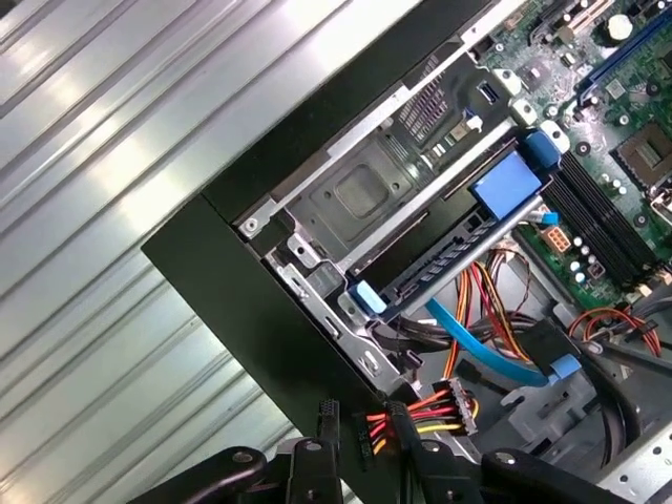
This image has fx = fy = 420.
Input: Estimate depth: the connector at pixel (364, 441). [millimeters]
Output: Approx. 162 mm
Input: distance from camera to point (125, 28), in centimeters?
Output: Approx. 34.2 cm
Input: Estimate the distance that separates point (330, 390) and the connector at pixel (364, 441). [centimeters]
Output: Approx. 2.6 cm
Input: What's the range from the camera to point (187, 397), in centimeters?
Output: Approx. 35.2 cm
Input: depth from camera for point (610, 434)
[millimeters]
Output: Approx. 231 mm
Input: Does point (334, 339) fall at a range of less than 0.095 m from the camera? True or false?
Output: False
